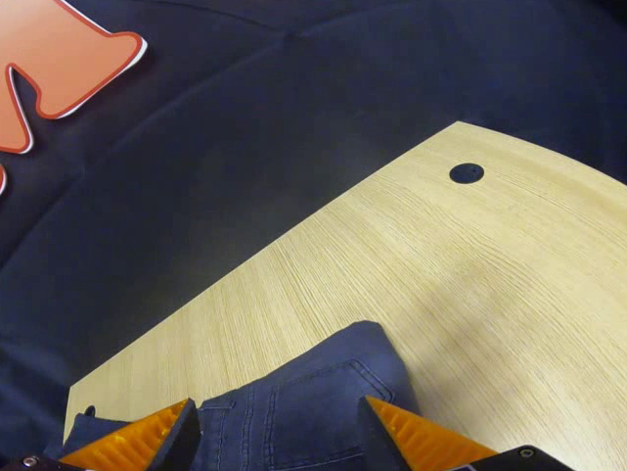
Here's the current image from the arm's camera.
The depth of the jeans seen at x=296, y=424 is 23.1 cm.
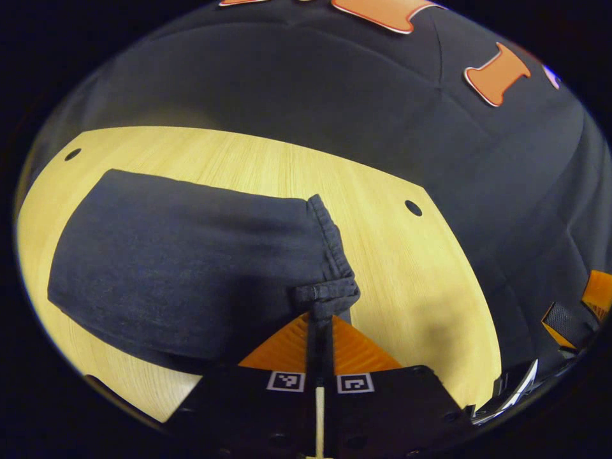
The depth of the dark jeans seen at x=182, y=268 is 15.8 cm.
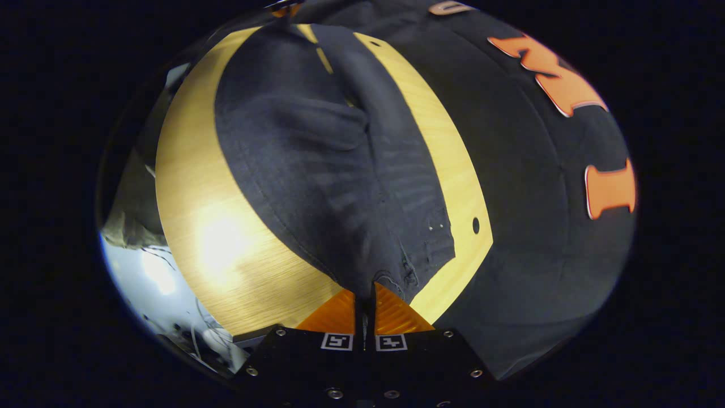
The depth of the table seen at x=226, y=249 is 14.2 cm.
